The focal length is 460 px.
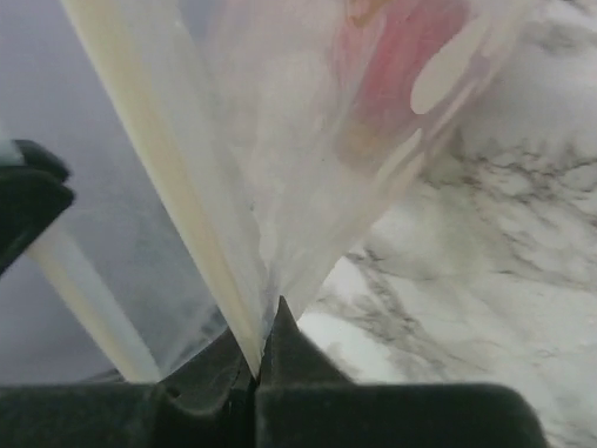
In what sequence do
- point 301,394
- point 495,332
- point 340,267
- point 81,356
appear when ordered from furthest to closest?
point 81,356 → point 340,267 → point 495,332 → point 301,394

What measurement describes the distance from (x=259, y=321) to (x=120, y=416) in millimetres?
84

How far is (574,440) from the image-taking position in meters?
0.254

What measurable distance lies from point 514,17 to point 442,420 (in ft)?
0.948

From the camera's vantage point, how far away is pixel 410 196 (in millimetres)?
321

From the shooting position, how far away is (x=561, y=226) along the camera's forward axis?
254mm

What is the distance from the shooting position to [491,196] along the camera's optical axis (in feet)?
0.921

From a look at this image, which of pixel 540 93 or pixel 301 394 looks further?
pixel 540 93

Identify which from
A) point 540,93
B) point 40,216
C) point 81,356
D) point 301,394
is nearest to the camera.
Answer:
point 301,394

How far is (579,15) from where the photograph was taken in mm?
244

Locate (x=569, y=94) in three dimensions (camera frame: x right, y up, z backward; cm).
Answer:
(14.3, 6.8, -24.9)

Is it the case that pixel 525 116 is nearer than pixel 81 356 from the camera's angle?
Yes

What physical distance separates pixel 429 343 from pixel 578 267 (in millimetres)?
108

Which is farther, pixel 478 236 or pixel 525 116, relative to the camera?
pixel 478 236

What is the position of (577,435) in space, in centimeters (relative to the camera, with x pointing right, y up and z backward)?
(15.5, -11.8, -25.3)

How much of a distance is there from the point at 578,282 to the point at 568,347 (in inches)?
1.46

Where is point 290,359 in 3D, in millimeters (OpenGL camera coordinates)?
(-2, -27, -89)

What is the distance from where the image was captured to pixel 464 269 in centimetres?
29.5

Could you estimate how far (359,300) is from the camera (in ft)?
1.175

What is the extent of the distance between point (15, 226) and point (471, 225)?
0.828ft

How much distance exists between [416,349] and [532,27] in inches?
8.33

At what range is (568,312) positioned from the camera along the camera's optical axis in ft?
0.833

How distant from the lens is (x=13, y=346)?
1.845 ft
